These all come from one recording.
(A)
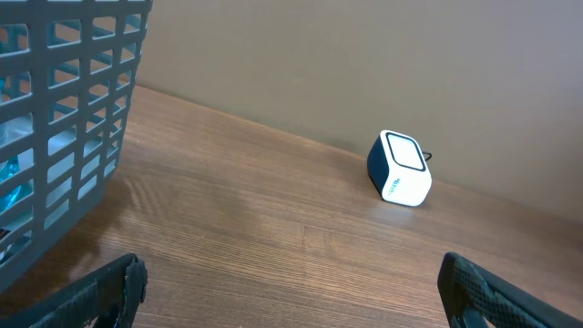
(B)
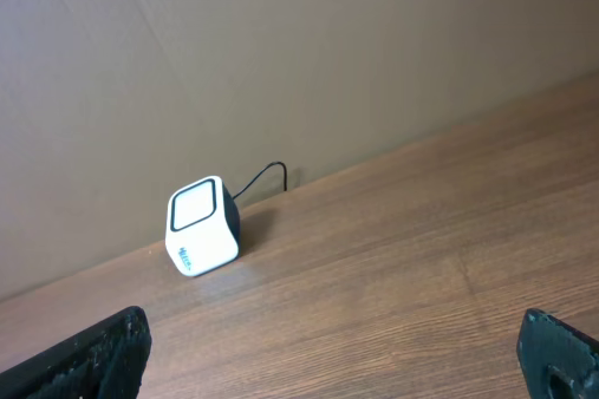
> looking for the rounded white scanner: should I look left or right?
Left
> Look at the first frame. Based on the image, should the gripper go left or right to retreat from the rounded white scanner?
Left
